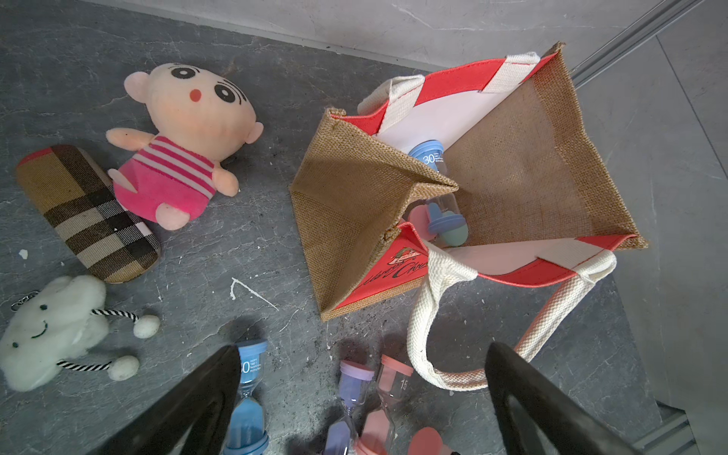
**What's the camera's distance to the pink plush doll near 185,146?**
The depth is 281 millimeters.

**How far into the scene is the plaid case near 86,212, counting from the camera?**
The plaid case near 86,212 sits about 263 millimeters away.

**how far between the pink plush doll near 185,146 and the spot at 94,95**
Approximately 176 millimeters.

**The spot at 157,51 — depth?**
Looks like 367 millimeters.

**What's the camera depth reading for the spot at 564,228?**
It's roughly 257 millimeters from the lens.

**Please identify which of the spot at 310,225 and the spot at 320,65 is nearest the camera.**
The spot at 310,225 is closer to the camera.

